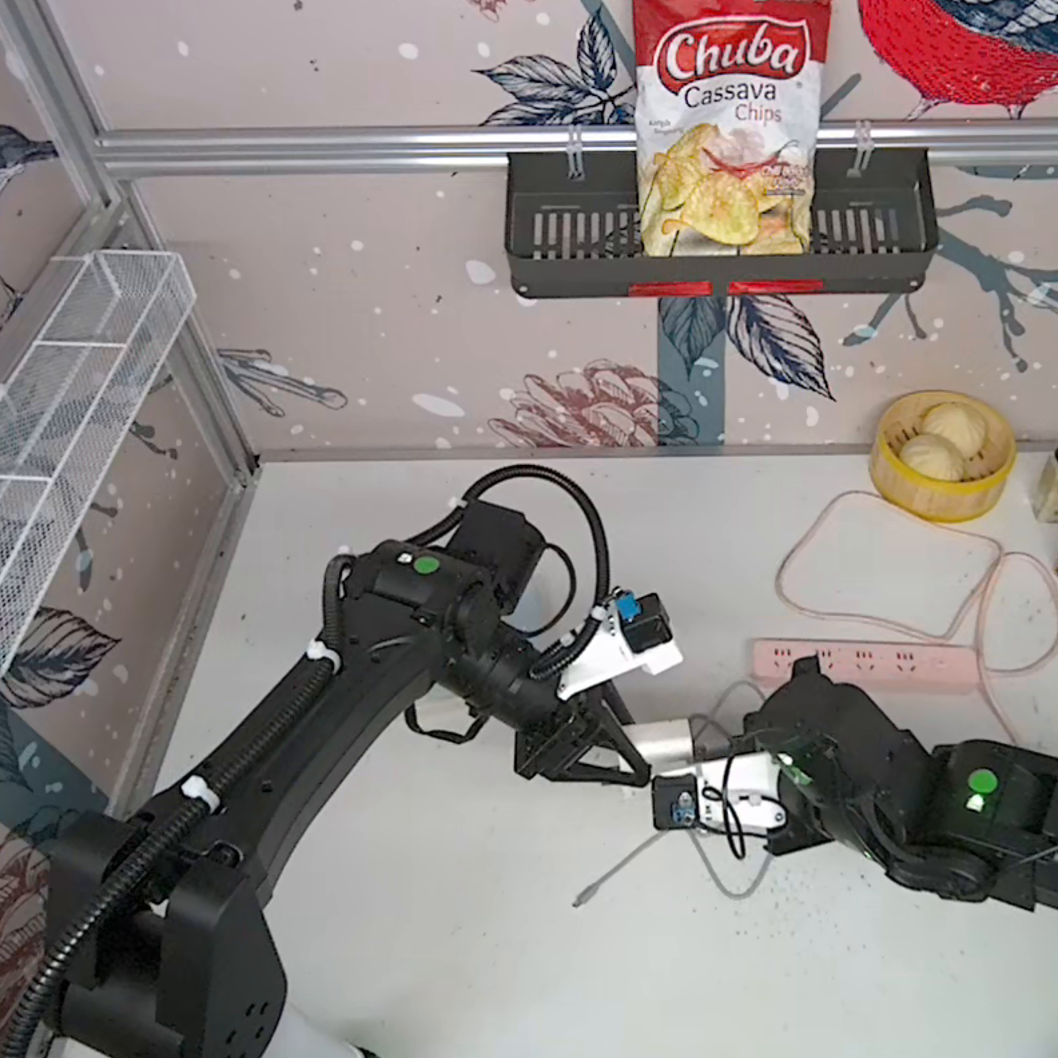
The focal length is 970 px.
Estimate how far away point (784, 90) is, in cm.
86.0
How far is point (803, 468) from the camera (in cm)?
123.1
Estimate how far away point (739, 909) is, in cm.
86.9
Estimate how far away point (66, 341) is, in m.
0.87
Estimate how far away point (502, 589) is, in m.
0.68
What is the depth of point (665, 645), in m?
0.68
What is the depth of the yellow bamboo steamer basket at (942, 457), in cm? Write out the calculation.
Real size ~ 17.9 cm
Endpoints: (870, 457), (1014, 457)
Size in the image = 1014 - 870 = 144 px
Distance = focal length * real size / size in the image = 970 * 17.9 / 144 = 120.6 cm
